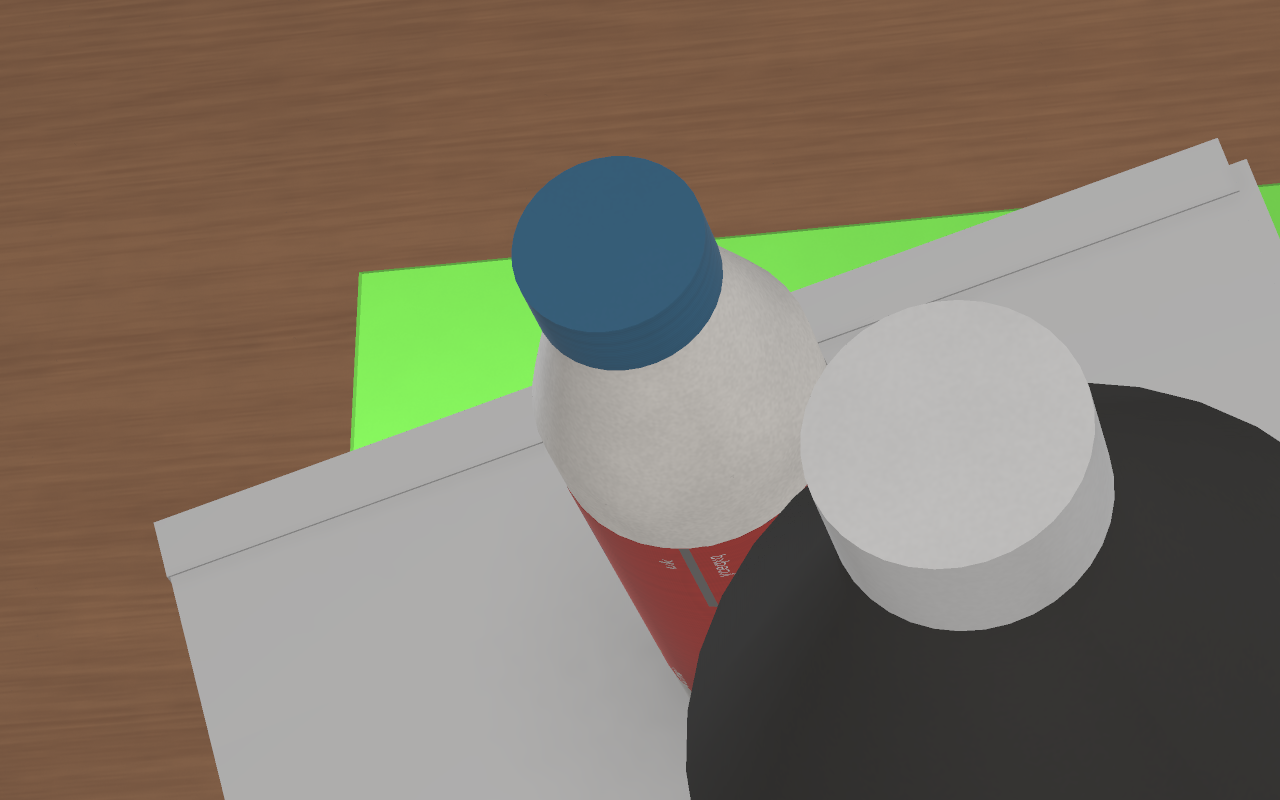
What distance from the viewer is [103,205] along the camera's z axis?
254.4cm

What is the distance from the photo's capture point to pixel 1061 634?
429 millimetres

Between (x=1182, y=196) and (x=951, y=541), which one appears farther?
(x=1182, y=196)

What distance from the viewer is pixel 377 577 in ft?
2.556

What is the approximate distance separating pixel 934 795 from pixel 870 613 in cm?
2.5

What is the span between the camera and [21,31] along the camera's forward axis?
2.615m

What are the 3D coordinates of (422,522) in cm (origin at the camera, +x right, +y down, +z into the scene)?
(-4.1, 2.3, 78.2)

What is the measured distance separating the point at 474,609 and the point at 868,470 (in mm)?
360

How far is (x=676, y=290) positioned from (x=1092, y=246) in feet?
0.583

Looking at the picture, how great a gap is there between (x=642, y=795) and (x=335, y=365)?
1.721m

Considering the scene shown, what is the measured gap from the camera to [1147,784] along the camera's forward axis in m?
0.444

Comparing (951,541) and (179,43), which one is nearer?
(951,541)

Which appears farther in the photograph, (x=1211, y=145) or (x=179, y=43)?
(x=179, y=43)

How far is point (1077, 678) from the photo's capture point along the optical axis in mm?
434

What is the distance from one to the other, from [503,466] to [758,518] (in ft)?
0.423

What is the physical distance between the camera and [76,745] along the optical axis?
238.4 cm

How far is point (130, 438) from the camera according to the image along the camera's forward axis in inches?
97.08

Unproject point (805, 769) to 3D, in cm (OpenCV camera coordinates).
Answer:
(1.8, 4.1, 45.8)

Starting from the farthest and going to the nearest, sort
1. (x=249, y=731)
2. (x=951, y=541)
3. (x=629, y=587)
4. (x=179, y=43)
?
(x=179, y=43)
(x=249, y=731)
(x=629, y=587)
(x=951, y=541)

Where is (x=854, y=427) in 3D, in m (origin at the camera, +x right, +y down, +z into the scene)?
(0.022, 0.003, 0.420)

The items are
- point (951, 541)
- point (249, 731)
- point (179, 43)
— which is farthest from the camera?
point (179, 43)

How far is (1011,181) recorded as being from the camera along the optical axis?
240.8 cm
